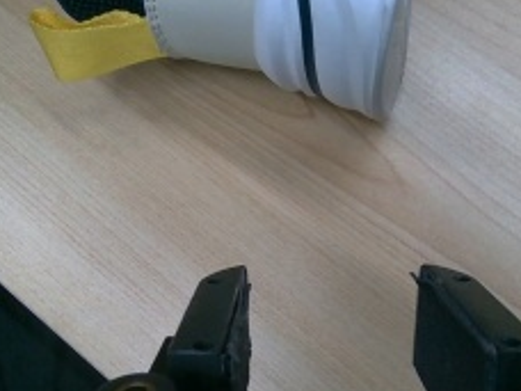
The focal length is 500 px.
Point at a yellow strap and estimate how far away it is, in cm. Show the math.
Position in the image: (106, 44)
Edge pixels: (42, 44), (156, 44)
Size in pixels = 156 − 42 = 114 px
Actual size ≈ 3.4 cm
Distance = focal length × actual size ÷ size in pixels = 500 × 3.4 ÷ 114 = 14.9 cm
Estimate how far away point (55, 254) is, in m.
0.18
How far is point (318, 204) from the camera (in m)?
0.18
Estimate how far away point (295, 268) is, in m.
0.17
